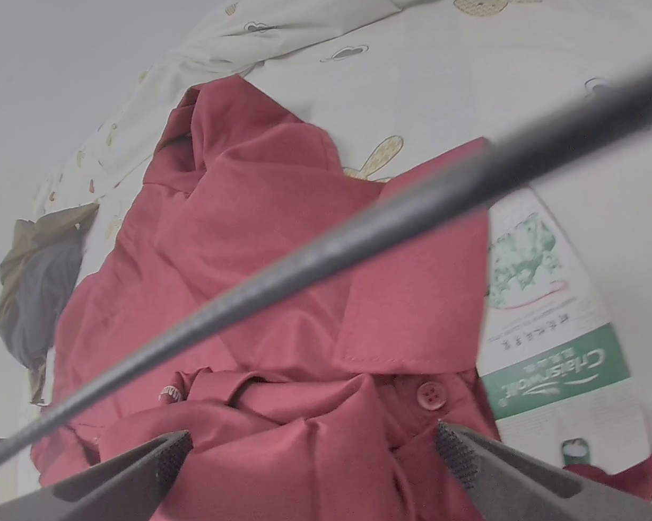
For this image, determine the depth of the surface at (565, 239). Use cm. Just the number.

8.0

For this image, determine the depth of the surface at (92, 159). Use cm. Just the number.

64.8

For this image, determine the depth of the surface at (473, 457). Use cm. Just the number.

6.1

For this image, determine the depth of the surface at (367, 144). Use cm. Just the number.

18.0

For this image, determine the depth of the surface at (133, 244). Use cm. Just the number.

26.1

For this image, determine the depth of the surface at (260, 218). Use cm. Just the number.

12.7

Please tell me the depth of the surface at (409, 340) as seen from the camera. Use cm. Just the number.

9.3

